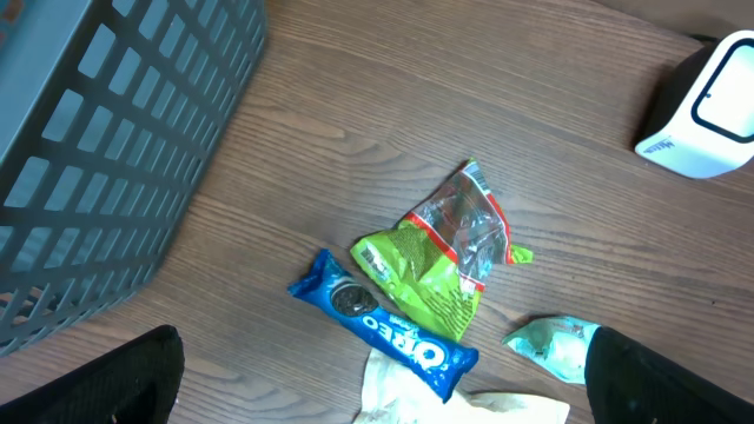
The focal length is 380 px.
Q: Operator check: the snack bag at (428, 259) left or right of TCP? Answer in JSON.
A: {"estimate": "right"}
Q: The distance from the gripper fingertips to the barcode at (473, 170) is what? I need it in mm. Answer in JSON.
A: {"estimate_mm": 330}
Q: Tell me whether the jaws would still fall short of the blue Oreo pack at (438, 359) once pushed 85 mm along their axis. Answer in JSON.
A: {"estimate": true}
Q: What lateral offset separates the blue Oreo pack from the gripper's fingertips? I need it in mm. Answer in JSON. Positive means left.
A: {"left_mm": -59}
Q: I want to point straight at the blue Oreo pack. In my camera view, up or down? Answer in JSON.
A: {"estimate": "down"}
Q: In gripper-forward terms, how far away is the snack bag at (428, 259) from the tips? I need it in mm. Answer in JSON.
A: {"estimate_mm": 253}
